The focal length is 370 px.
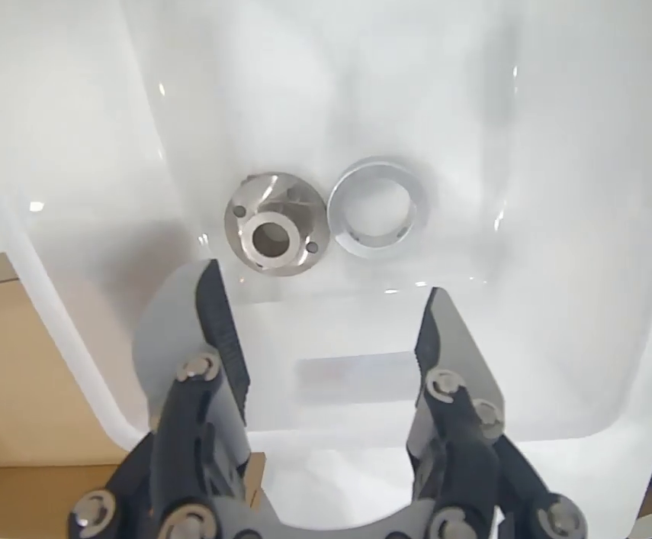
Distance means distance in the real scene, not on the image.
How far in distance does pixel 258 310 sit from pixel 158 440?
0.152 m

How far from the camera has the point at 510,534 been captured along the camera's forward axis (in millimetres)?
68

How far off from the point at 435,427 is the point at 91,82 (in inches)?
7.30

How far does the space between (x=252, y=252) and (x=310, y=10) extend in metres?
0.109

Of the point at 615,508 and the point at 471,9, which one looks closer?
the point at 471,9

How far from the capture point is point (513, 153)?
0.600ft

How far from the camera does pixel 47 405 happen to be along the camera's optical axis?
0.274 metres

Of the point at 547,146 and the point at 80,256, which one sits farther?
the point at 547,146

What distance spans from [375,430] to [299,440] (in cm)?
6.1

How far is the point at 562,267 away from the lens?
208 mm

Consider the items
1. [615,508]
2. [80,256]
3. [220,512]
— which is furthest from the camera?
[615,508]

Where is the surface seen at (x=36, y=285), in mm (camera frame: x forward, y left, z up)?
(119, 101, -5)

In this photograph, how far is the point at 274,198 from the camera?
18.1cm

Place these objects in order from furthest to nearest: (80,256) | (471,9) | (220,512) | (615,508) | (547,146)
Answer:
(615,508)
(547,146)
(471,9)
(80,256)
(220,512)

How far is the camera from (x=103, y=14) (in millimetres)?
158

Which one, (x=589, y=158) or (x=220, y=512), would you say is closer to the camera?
(x=220, y=512)

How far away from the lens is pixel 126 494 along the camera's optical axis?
7.1 centimetres

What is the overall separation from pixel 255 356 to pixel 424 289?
0.387 feet

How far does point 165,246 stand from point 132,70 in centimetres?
8.4

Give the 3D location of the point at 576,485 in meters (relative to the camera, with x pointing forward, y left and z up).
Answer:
(0.291, -0.210, -0.179)

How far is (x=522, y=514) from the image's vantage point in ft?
0.227

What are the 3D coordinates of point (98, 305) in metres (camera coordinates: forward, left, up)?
(0.144, 0.094, -0.015)

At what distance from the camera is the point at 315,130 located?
7.09 inches
